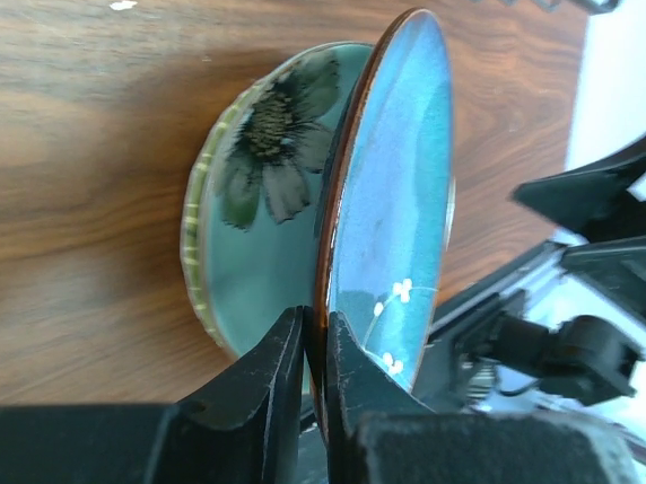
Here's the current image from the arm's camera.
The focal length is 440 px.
Input: How far from the camera would you say the dark flower at (254,193) is?
Output: Approximately 216 millimeters.
Input: Looking at this photo, what's the depth of the point at (481,181)?
Output: Approximately 451 millimeters.
Input: farther from camera: the point at (61,137) than the point at (437,254)?
Output: Nope.
Input: please estimate depth for the point at (194,58)
Output: Approximately 205 millimeters.
Input: Could you work out the distance between the point at (194,58) and the dark flower at (254,193)?
Output: Approximately 68 millimeters.
Input: Give the 3D distance separating the point at (184,317) and the point at (437,254).
Output: Approximately 171 millimeters.
